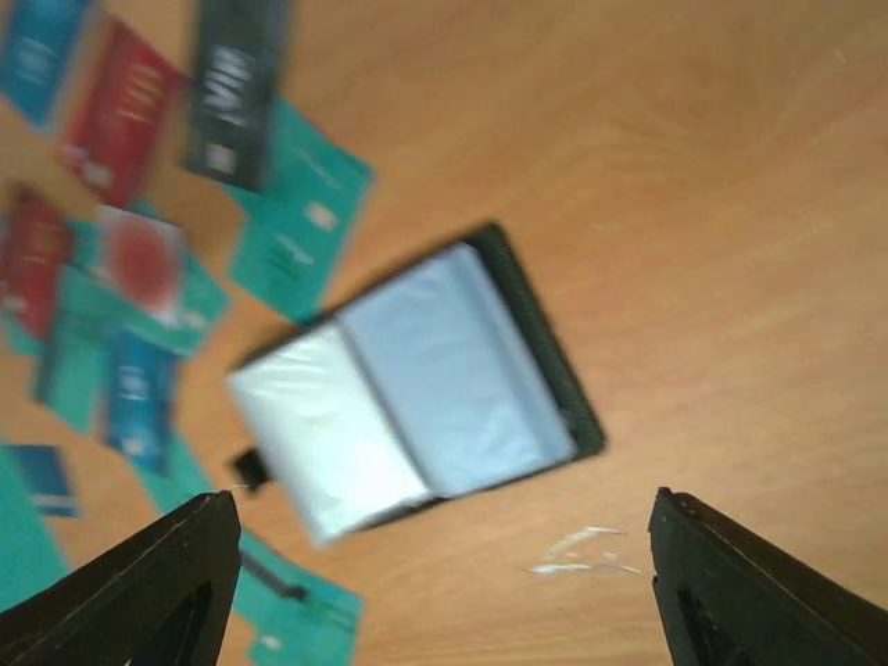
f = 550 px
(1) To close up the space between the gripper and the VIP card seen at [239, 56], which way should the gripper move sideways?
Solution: left
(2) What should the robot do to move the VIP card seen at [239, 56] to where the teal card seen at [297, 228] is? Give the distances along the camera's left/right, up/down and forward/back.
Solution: 2.4cm to the right; 7.4cm down; 1.0cm forward
